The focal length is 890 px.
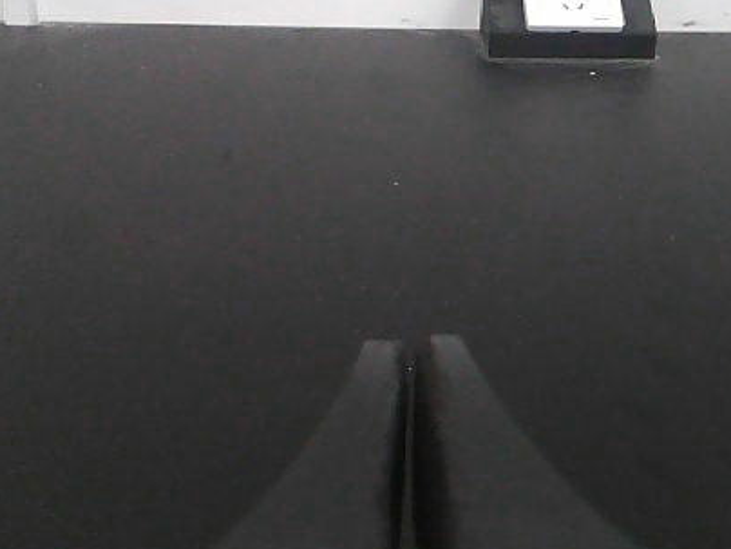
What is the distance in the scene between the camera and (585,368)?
39.0 cm

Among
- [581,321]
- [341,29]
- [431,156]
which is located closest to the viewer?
[581,321]

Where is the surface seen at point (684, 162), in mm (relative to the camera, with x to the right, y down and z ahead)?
(210, -73, 575)

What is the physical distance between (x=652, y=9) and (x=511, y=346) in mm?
556

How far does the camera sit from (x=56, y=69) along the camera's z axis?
72.1 cm

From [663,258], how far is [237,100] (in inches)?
13.59

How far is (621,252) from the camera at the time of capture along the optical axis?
0.47 meters

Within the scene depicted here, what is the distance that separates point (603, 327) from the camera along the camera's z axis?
16.34 inches

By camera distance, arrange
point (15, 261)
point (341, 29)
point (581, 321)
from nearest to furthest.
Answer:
point (581, 321) < point (15, 261) < point (341, 29)

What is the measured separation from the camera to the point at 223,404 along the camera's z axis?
37.2 cm

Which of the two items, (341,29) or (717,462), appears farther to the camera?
(341,29)

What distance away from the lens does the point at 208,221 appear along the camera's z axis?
1.655 ft

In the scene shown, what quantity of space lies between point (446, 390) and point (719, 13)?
2.753 ft

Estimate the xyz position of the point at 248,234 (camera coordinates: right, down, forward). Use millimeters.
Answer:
(-64, -22, 492)

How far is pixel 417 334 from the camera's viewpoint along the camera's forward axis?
1.351ft

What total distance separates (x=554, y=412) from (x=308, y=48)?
0.50 m

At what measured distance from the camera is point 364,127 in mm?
623

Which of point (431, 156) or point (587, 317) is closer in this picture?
point (587, 317)

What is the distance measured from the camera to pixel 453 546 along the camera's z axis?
3.04 inches

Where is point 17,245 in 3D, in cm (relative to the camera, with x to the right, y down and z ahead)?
(-18.2, -1.6, 48.2)

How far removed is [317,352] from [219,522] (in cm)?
9.9

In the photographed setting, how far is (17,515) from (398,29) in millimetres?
616

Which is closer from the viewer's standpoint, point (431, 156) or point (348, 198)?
point (348, 198)
